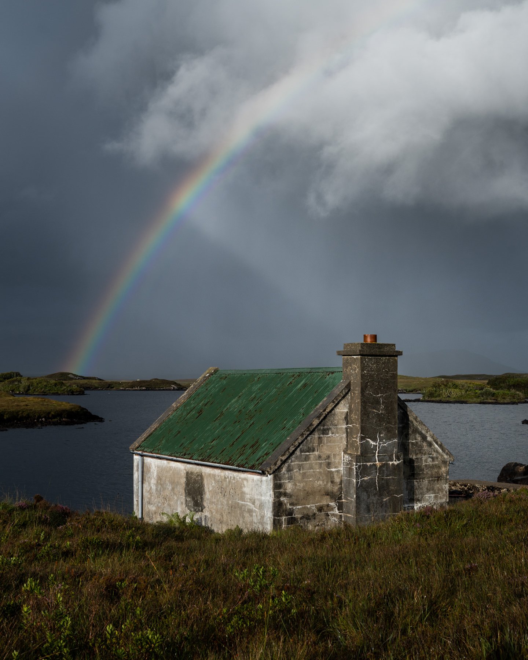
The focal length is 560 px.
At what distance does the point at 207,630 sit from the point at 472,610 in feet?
9.25

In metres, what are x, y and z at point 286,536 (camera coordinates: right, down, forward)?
(0.53, 4.75, 12.81)

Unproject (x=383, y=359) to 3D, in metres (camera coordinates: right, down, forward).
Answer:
(3.56, 0.89, 16.61)

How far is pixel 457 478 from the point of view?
165 feet

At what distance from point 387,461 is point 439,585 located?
9.58 m

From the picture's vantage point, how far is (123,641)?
547 centimetres

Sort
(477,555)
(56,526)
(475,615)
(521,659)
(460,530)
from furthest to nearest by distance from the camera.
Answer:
1. (56,526)
2. (460,530)
3. (477,555)
4. (475,615)
5. (521,659)

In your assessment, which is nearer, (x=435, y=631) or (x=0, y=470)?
(x=435, y=631)

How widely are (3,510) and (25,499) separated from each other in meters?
2.87

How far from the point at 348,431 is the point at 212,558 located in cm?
739

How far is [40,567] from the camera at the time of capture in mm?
8711

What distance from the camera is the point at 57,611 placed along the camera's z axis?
6125 millimetres

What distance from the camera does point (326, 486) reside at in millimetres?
15930

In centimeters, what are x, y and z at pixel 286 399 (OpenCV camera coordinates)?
(75, 232, 1861)

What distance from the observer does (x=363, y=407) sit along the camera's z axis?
16078 millimetres

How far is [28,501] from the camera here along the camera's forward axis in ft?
53.4

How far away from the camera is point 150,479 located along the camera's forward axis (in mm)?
21297

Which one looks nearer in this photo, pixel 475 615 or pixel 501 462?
pixel 475 615

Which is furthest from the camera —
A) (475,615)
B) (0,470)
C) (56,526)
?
(0,470)

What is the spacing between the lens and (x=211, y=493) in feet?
58.2

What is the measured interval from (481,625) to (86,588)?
15.6 feet

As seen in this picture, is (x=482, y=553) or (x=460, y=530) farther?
(x=460, y=530)

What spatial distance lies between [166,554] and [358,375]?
26.1 ft
